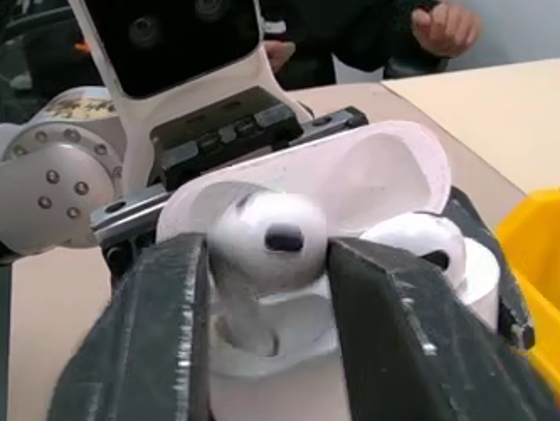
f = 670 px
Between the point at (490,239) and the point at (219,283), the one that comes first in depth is the point at (219,283).
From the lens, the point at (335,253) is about 10.5 centimetres away.
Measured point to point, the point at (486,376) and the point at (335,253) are 4.2 centimetres apart.
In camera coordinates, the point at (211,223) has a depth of 11.2 centimetres.
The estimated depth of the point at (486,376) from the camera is 6.6 centimetres.
